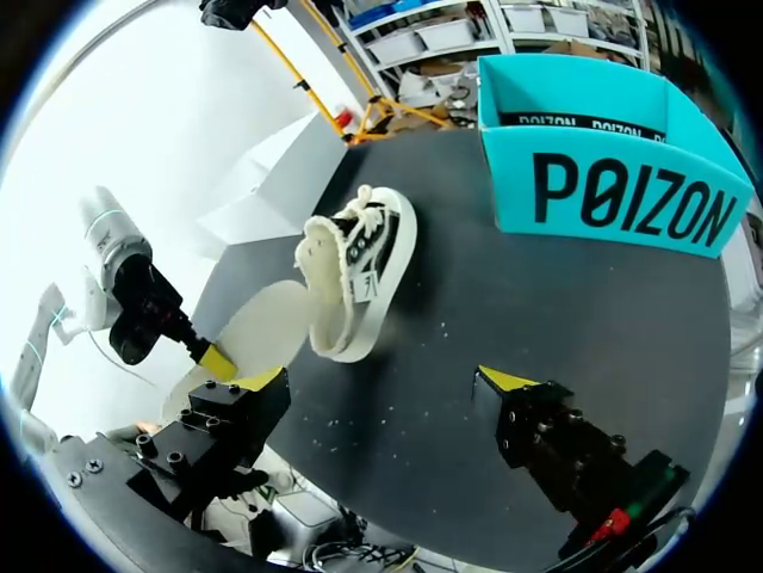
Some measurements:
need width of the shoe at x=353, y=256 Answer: 5.4 inches
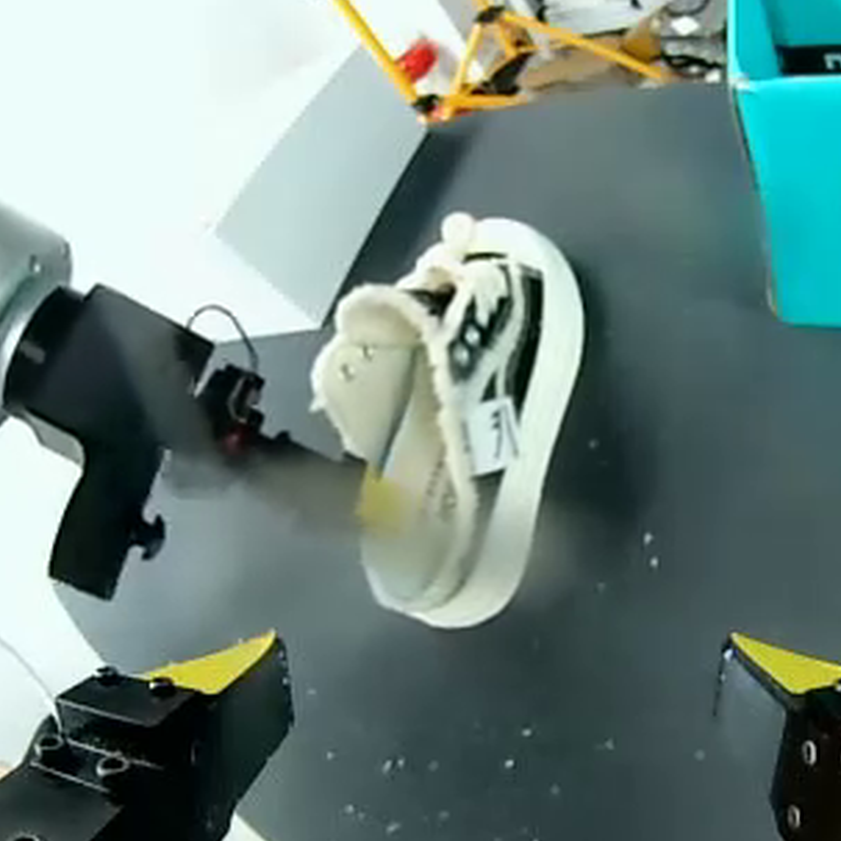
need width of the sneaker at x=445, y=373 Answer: 5.2 inches
